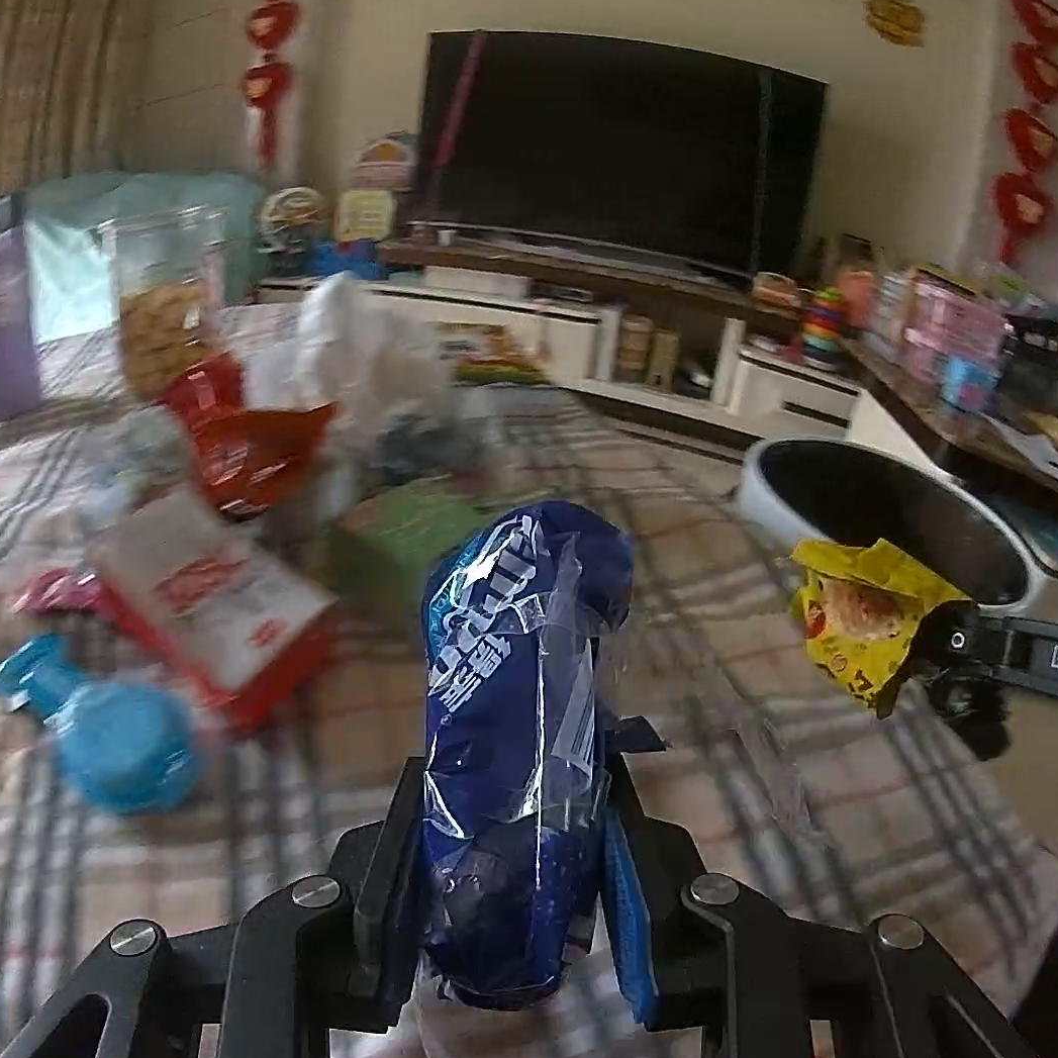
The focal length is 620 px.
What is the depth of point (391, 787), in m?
0.182
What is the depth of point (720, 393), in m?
1.633
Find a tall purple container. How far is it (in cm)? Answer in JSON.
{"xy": [13, 372], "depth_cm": 36.7}
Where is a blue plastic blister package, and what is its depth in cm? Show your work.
Location: (524, 604)
Endpoints: (426, 743), (601, 763)
Size in the image = sqrt((601 - 426)**2 + (763 - 743)**2) = 176 px
Real size ~ 2.8 cm
Depth = focal length * real size / size in the image = 620 * 2.8 / 176 = 9.9 cm
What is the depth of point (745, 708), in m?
0.220
